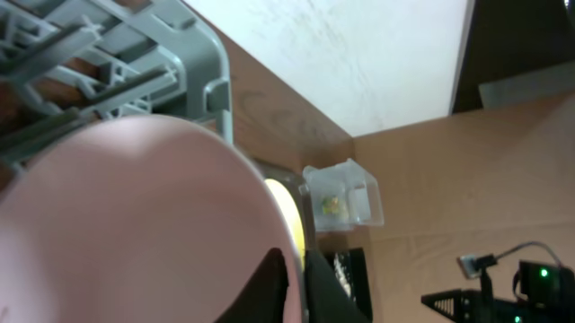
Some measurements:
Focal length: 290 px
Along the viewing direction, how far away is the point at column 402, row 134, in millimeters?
~1123 millimeters.

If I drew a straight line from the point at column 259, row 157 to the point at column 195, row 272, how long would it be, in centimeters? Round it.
~35 centimeters.

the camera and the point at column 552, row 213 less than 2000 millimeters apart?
Yes.

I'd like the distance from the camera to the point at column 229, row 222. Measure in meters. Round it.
~0.12 meters.

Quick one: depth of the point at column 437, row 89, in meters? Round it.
~0.81 meters.

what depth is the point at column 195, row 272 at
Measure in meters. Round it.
~0.13 meters.

